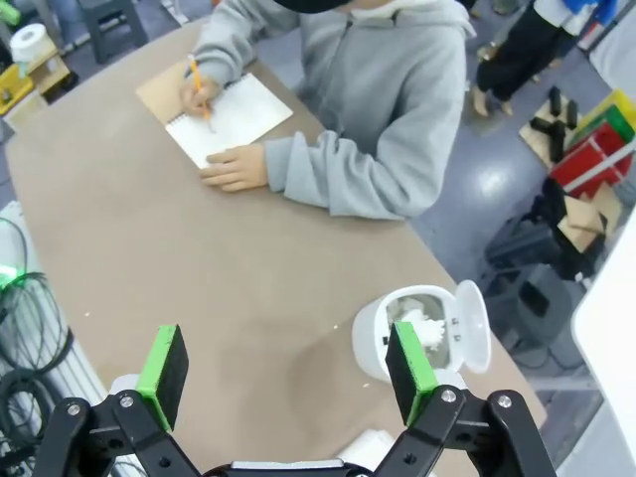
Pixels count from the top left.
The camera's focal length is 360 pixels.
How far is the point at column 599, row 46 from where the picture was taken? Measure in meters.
2.306 m
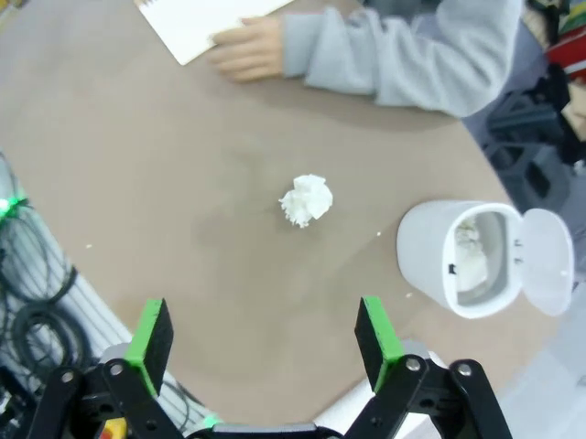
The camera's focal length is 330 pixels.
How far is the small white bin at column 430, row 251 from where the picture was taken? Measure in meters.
0.362 m
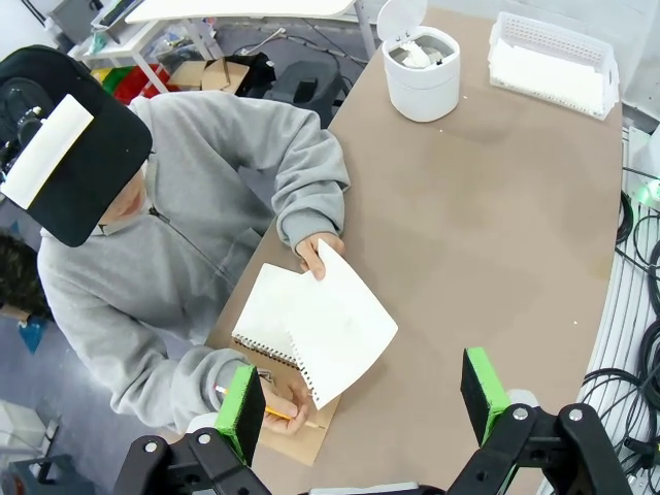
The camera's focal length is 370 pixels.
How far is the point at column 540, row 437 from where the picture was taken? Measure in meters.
0.084 m
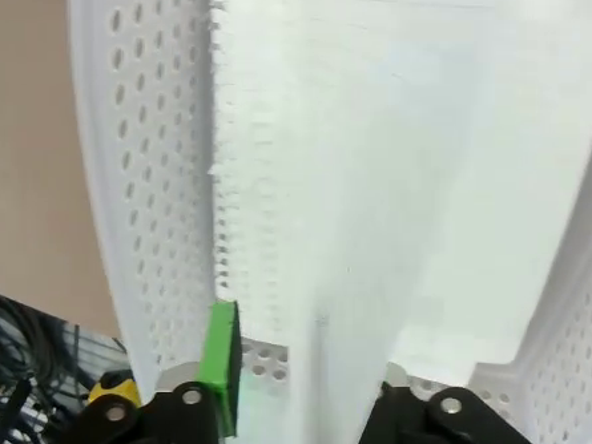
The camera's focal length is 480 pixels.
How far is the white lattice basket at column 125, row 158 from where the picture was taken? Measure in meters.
0.157 m
